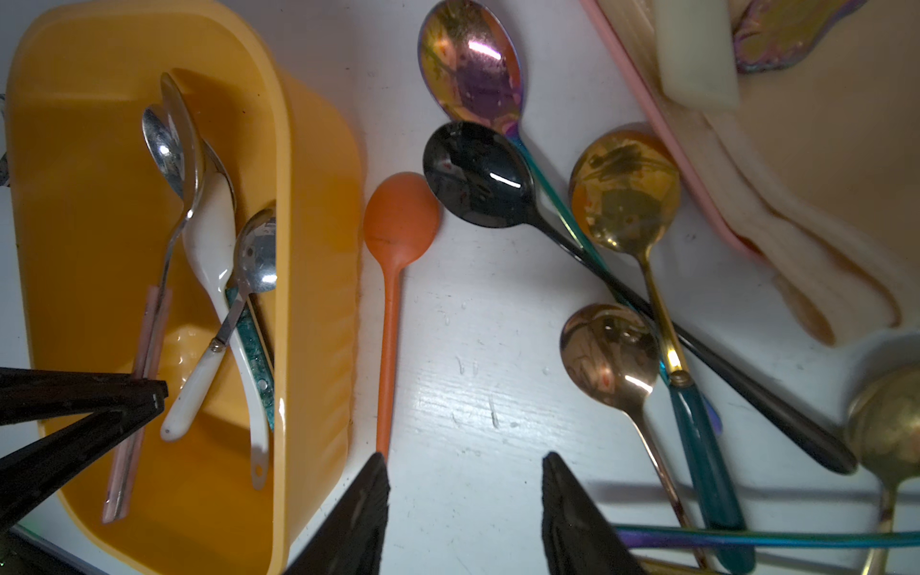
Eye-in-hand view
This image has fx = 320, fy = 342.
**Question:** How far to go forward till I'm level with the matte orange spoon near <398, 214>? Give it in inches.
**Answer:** 3.6 inches

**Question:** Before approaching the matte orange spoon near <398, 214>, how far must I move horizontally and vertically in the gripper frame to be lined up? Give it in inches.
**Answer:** Left: 1.2 inches, up: 1.8 inches

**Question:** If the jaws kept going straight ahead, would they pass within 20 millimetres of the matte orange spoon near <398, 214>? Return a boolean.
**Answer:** False

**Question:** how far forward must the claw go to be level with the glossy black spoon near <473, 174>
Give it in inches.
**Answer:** 3.0 inches

